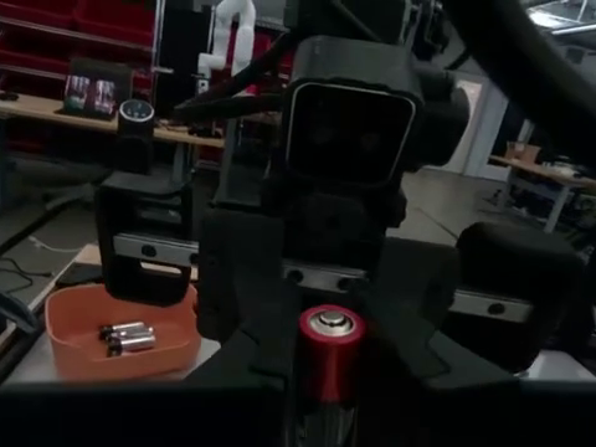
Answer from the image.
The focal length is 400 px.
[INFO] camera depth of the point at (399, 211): 17 cm
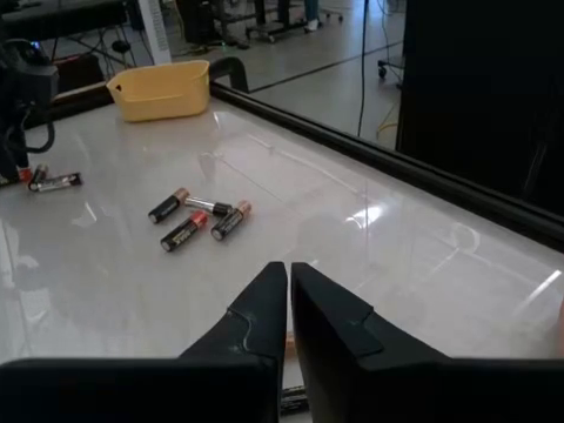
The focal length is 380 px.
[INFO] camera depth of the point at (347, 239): 33 cm
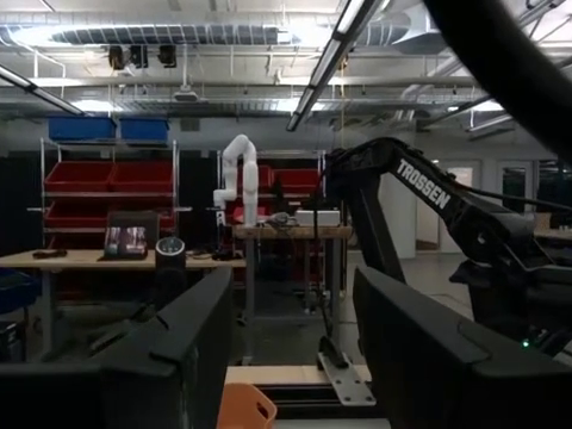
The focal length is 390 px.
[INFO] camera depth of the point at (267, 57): 475 cm
